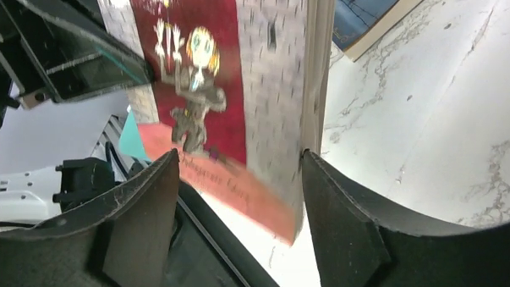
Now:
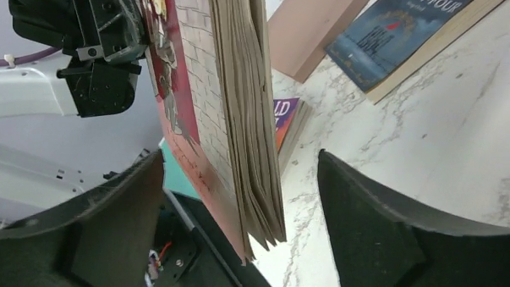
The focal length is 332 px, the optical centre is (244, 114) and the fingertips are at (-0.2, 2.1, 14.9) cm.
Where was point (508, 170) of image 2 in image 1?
[500, 135]
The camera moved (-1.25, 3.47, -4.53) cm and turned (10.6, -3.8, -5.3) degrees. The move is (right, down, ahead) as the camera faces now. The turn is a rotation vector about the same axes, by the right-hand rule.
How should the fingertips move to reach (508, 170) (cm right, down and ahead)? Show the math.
Same point in image 1: (500, 135)
Lens distortion: small
Without the rotation = (500, 135) rotated by (-10.6, 3.8, 5.3) degrees = (541, 229)
Shift in y = 229 - 170 = 59 px
Pixels from centre = 229 - 114 = 115 px
Depth = (focal length · move down - pixels from centre · move ahead) / shift = (332 · 3.47 - 115 · (-4.53)) / 59 = (1152.04 - (-520.95)) / 59 = 1672.99 / 59 = 28.4 cm
Right of the camera ≈ 23.0 cm
Down from the camera ≈ 4.9 cm
From the fingertips = (right, down, depth) - fingertips = (23.0, 4.9, 28.4) - (-0.2, 2.1, 14.9) = (23.2, 2.8, 13.5) cm
If I closed now, would that point be between the fingertips? no
